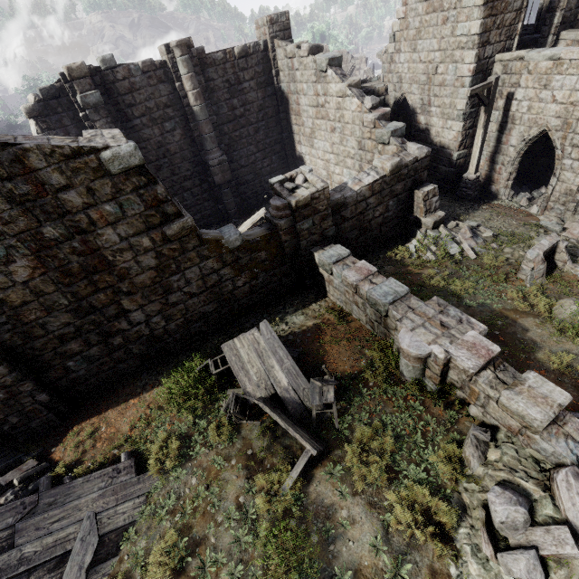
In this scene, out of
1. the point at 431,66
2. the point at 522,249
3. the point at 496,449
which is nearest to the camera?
the point at 496,449

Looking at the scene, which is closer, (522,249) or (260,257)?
(260,257)

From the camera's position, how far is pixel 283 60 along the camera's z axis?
46.5 ft

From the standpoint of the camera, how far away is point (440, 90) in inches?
514

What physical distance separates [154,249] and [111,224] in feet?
3.55

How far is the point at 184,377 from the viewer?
788 cm

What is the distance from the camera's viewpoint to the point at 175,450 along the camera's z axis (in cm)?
657

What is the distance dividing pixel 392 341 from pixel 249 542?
5.15 metres

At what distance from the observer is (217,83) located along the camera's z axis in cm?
1420

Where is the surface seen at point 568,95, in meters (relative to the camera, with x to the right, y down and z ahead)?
(9.53, -6.62, 9.88)

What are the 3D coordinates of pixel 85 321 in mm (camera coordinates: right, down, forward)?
(-5266, 829, 7473)

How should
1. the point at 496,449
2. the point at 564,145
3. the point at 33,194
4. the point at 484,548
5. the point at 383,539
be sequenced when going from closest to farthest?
the point at 484,548
the point at 383,539
the point at 496,449
the point at 33,194
the point at 564,145

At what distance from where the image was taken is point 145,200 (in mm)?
6766

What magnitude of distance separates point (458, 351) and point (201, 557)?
6.03m

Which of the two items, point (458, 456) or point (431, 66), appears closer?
point (458, 456)

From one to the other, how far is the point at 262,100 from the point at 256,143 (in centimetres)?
209

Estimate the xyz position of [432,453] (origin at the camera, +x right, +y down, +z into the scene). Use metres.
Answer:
(2.76, 3.16, 5.57)

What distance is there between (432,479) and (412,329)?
9.13 feet

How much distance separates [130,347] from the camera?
850cm

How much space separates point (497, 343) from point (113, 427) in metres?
10.1

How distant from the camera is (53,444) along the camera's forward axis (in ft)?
25.0

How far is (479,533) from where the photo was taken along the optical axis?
4.50 metres

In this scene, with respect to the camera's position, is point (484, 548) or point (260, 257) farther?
point (260, 257)
